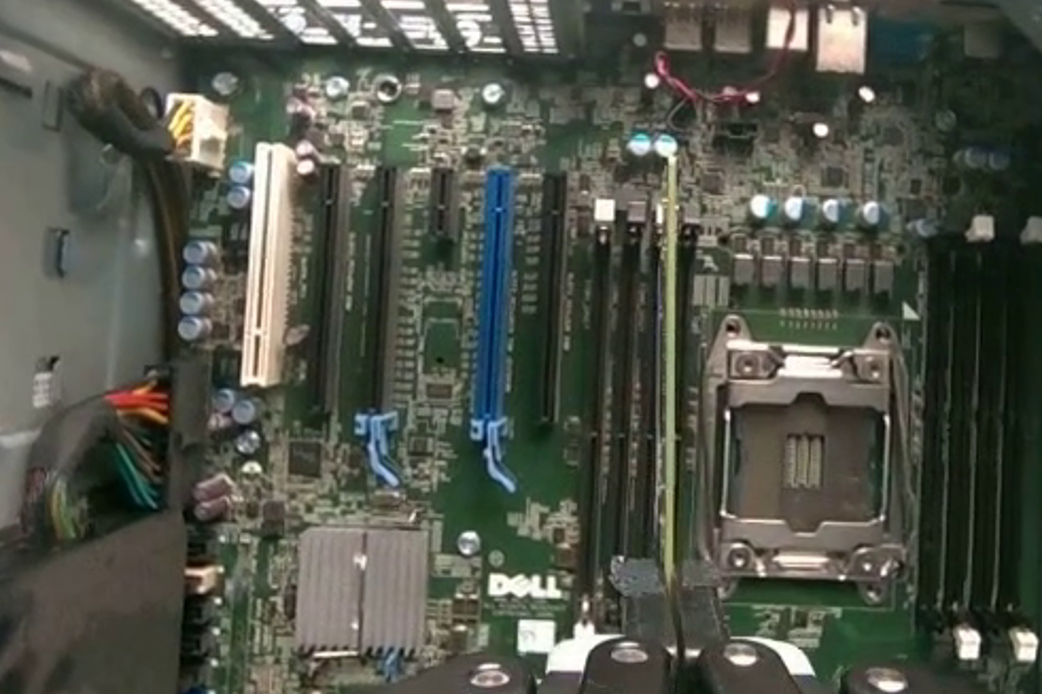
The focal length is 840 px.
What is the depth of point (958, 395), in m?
0.309
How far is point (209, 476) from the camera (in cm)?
30.3
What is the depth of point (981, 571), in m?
0.305
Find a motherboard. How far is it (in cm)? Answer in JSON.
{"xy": [540, 323], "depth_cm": 30.8}
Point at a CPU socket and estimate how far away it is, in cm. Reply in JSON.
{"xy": [801, 465], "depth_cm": 30.6}
